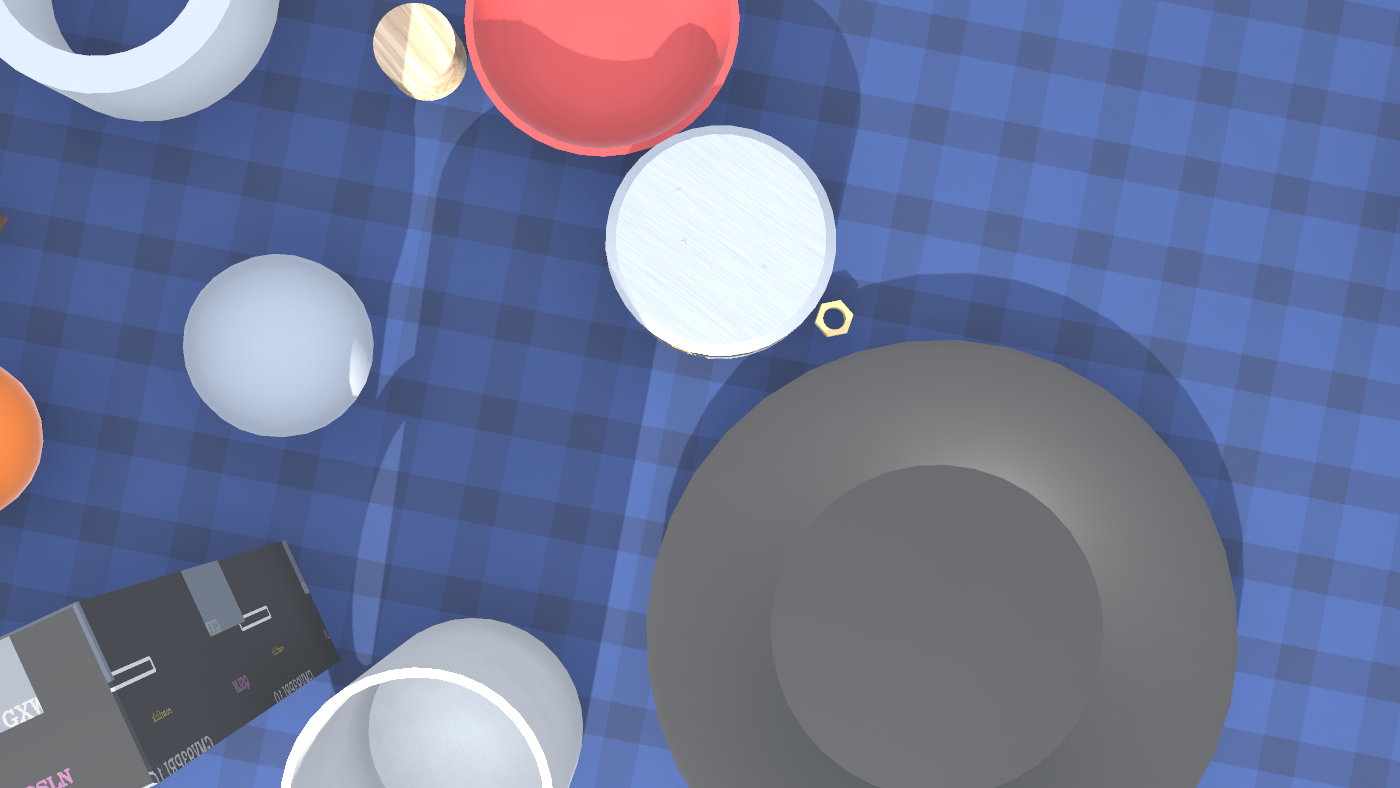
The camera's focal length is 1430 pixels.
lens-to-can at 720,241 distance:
520 millimetres
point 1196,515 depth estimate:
539 millimetres
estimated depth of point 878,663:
549 millimetres
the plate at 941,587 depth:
549 millimetres
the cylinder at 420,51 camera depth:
530 millimetres
